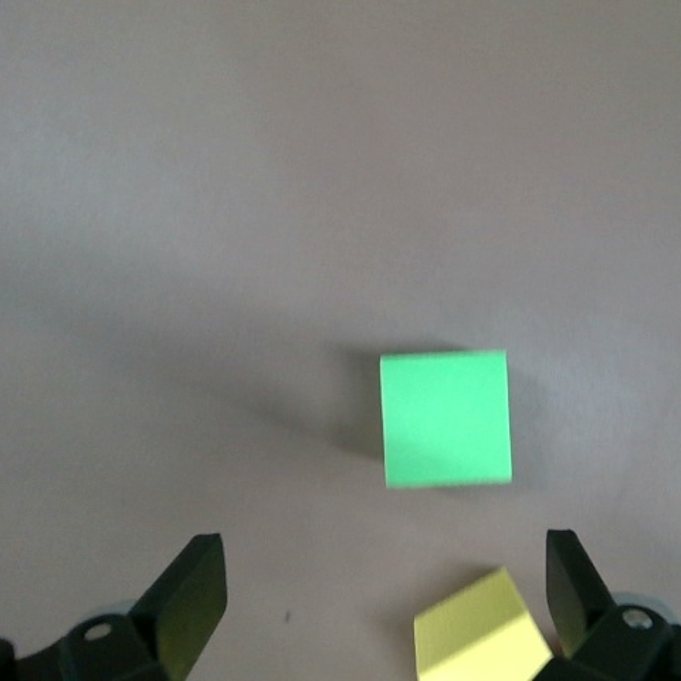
fingertip-to-green block at (444, 407) displacement: 2.3 cm to the right, 1.7 cm up, 10.0 cm forward
sideways and up-down end effector shift to the yellow block at (480, 634): 4.0 cm to the right, 9.5 cm down
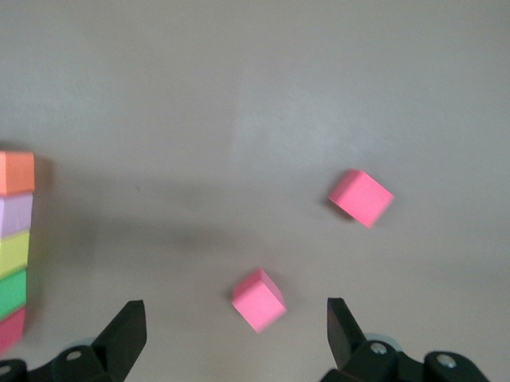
fingertip-to-pink block at (358, 194) displacement: 16.3 cm to the right, 2.3 cm up, 29.1 cm forward
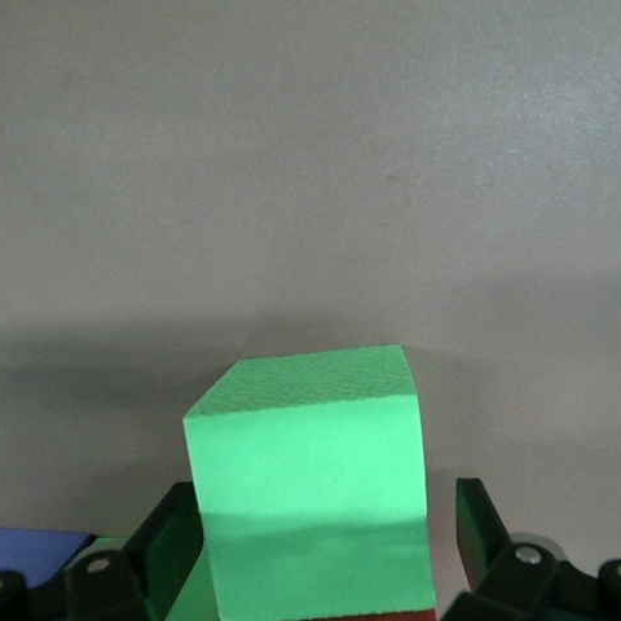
fingertip-to-green block at (304, 443) displacement: 0.4 cm to the left, 3.0 cm up, 3.2 cm back
